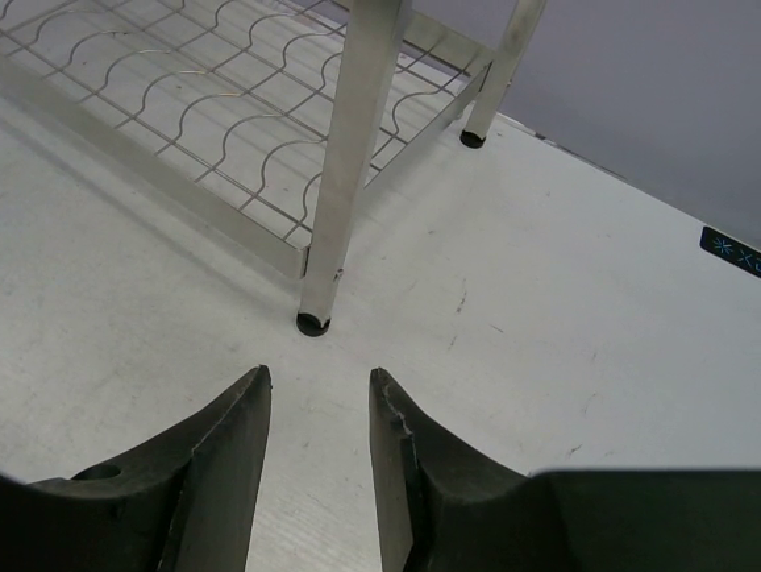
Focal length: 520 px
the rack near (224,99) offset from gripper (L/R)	left by 4.0 inches
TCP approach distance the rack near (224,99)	14.6 inches
